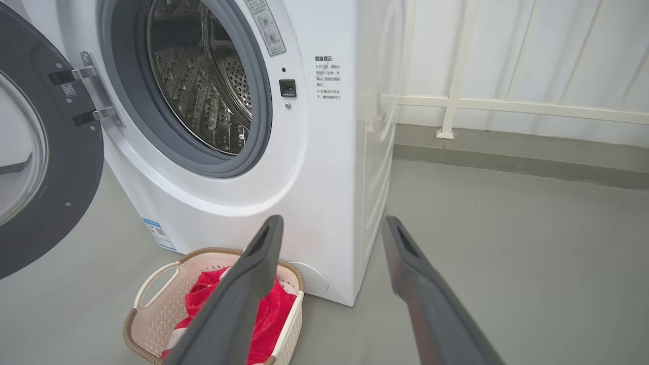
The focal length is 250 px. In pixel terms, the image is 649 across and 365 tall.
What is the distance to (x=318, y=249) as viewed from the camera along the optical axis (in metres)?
0.459

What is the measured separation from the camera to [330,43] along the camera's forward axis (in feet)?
0.883

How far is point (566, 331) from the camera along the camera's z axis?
18.14 inches

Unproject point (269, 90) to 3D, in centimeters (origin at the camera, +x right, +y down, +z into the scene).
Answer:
(-7.3, -12.7, 34.9)

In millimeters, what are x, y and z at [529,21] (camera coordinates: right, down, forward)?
(724, -561, 829)

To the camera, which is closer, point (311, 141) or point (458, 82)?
point (311, 141)

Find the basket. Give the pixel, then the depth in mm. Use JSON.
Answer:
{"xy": [152, 304], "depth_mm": 468}

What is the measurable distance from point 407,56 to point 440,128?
35.8cm

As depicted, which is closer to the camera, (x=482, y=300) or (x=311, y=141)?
(x=311, y=141)

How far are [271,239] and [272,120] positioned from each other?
315mm

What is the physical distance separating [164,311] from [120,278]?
305mm

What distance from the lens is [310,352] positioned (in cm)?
47.8

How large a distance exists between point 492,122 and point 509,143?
13.9cm

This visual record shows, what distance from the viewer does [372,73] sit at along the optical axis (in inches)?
13.09

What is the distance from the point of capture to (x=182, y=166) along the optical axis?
50.7cm

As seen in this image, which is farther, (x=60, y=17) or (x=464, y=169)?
(x=464, y=169)

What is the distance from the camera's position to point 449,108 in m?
0.989

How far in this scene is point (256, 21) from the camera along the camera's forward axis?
0.997 ft

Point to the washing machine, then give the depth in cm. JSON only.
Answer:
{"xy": [324, 178], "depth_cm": 36.7}
